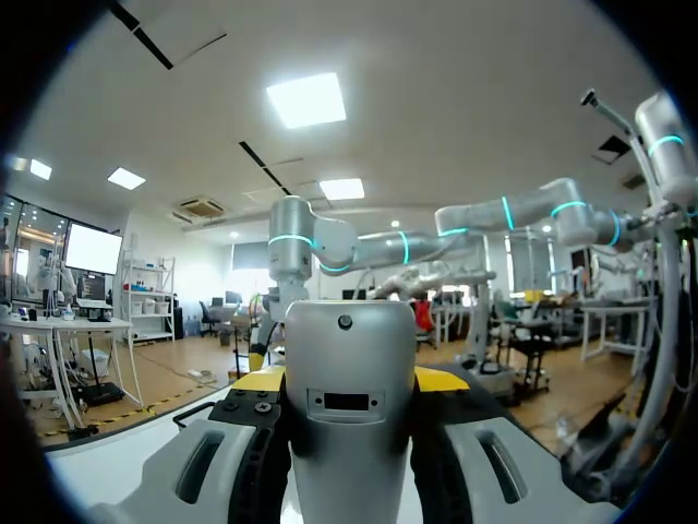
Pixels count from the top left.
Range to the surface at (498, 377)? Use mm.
1567 mm.
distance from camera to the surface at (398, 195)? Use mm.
3607 mm.
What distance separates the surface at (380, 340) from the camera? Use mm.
74 mm.
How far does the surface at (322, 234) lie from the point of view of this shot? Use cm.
51.5 cm.
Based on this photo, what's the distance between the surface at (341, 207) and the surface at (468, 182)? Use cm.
221.9 cm.
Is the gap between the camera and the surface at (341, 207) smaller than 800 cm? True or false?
True.
